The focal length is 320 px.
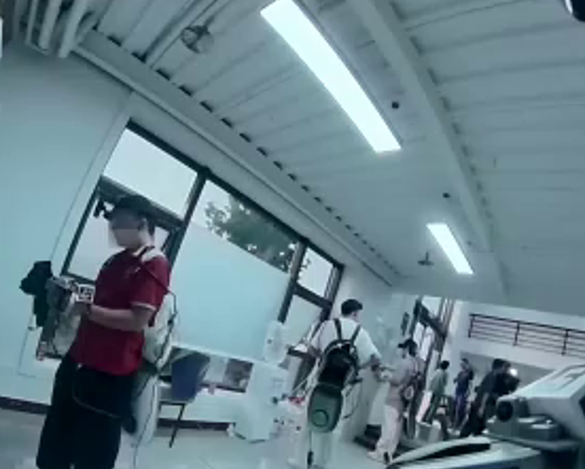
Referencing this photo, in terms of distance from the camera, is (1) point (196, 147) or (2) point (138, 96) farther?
(1) point (196, 147)

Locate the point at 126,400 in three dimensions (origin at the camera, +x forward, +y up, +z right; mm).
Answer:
(1282, -749, -812)

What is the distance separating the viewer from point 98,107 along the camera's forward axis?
7.896 ft

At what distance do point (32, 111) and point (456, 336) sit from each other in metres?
5.915

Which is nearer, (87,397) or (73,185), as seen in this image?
(87,397)

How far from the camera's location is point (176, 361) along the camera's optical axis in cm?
258.7

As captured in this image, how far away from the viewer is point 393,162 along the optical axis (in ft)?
9.439

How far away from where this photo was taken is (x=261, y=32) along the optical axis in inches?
82.19

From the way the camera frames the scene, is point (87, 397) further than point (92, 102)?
No

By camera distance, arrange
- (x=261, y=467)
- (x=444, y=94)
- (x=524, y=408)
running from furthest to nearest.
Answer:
1. (x=261, y=467)
2. (x=444, y=94)
3. (x=524, y=408)

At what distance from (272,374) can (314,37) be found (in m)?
2.963

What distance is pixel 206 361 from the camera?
255.9 cm

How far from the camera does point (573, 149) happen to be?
185.9 cm

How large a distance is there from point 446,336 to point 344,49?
4487mm

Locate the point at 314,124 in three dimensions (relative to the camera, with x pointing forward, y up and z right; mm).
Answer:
(2787, 948, 185)

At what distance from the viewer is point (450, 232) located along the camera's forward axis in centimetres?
285.6

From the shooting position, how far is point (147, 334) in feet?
4.595

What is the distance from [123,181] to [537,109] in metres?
3.235

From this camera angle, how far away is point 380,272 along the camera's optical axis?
16.280ft

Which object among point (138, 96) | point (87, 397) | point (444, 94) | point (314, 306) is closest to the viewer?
point (87, 397)

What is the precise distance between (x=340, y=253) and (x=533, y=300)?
2.886 m

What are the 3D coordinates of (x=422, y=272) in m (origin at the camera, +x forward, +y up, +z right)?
(4.820, -0.540, 2.052)

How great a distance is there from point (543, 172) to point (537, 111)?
63.2 cm
